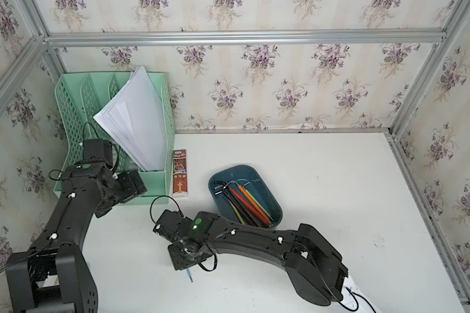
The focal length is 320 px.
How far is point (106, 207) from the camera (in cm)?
78.5
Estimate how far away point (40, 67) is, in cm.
97.5
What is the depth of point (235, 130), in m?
1.273
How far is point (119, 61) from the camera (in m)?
1.045
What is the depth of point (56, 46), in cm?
97.7
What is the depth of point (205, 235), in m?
0.647
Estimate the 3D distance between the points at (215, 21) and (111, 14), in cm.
29.9
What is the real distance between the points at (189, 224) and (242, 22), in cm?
62.0
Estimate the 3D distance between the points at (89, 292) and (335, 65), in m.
0.970
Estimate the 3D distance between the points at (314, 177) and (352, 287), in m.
0.529
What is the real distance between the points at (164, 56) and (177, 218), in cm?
57.3
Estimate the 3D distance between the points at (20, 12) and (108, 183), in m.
0.593
